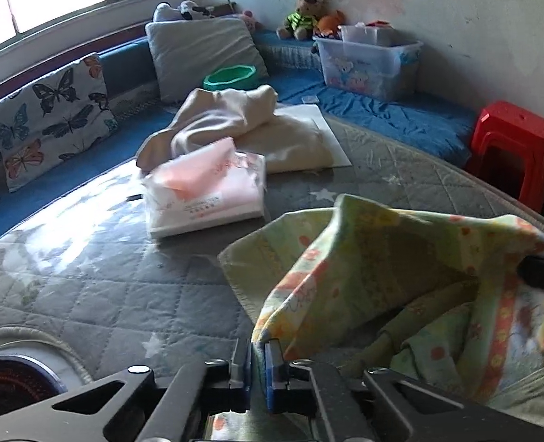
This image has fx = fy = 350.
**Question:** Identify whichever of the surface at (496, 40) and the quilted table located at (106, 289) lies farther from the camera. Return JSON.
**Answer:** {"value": "surface at (496, 40)"}

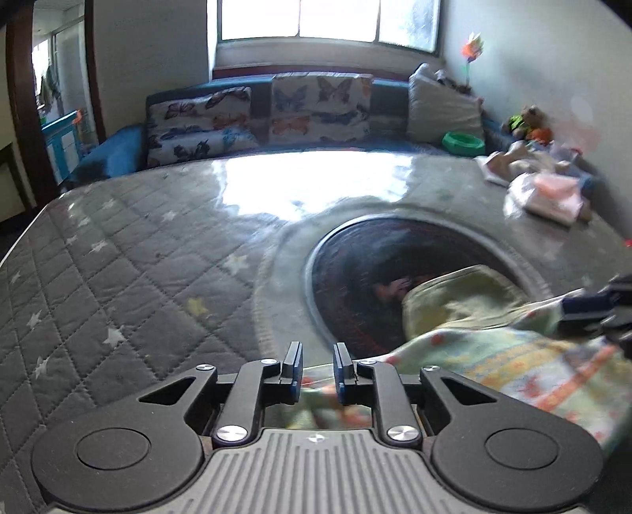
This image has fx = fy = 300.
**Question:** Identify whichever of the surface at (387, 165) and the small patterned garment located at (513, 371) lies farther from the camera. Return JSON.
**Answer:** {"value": "surface at (387, 165)"}

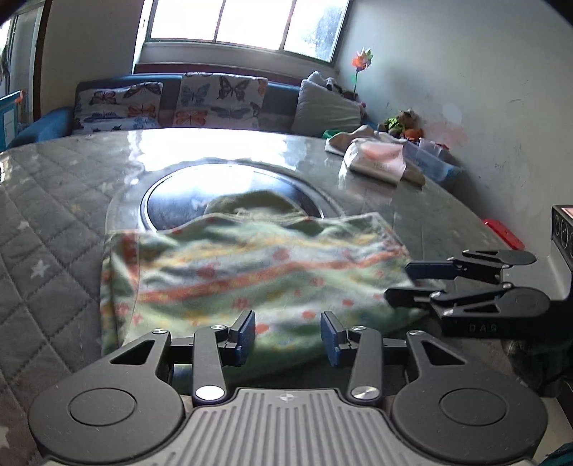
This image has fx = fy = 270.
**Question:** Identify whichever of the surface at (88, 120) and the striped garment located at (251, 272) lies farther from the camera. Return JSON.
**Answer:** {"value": "surface at (88, 120)"}

